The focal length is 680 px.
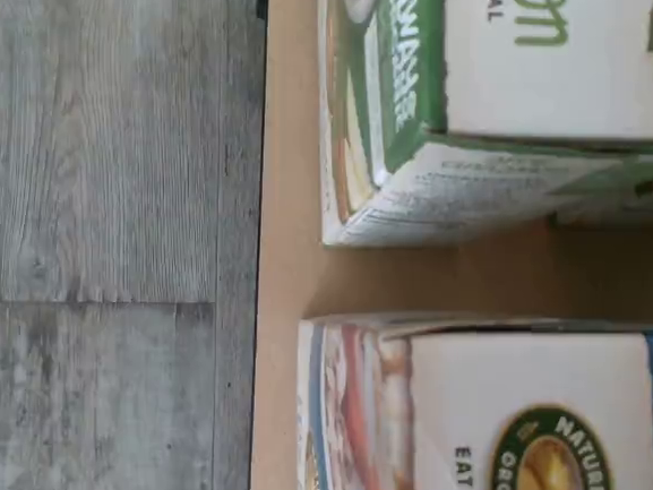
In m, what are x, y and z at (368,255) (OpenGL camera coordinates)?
(0.020, -0.005, -0.322)

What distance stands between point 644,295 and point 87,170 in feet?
1.003

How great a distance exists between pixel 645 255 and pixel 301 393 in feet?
0.577

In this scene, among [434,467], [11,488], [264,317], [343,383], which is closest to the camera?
[434,467]

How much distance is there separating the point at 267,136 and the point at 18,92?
0.565 feet

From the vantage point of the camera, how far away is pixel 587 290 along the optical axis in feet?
1.057

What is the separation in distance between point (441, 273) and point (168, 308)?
6.49 inches

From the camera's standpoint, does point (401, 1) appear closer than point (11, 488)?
Yes

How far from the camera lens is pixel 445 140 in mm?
122

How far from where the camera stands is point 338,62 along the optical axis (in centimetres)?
22.0

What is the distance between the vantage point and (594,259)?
0.324 metres

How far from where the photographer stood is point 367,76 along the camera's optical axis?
17.0 cm

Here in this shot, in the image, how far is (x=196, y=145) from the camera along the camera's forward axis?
1.332 ft

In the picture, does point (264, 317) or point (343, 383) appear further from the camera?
point (264, 317)

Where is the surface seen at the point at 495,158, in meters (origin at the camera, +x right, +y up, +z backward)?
(0.032, 0.016, -0.131)

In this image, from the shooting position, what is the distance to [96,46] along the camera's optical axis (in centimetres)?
40.8

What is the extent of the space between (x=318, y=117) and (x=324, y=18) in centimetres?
5.9

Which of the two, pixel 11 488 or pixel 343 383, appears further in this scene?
pixel 11 488

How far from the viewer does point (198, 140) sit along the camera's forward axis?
1.333 ft

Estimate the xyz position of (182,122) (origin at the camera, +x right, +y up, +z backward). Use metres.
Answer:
(-0.085, 0.072, -0.407)

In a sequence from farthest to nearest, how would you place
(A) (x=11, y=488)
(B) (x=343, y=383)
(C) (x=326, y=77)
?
(A) (x=11, y=488) → (C) (x=326, y=77) → (B) (x=343, y=383)

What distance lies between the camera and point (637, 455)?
116mm

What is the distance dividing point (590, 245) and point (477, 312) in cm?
6.3
